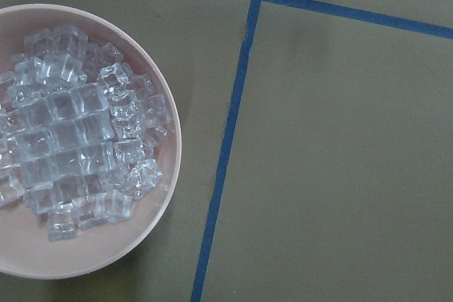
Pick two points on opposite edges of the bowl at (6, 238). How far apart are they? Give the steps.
Actual span ≈ 20.1 cm
Edge pixels: (63, 6), (63, 277)
Apparent span = 277 − 6 = 271 px
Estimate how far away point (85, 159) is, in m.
0.309
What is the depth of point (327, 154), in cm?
37.0
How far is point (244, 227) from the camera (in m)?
0.374
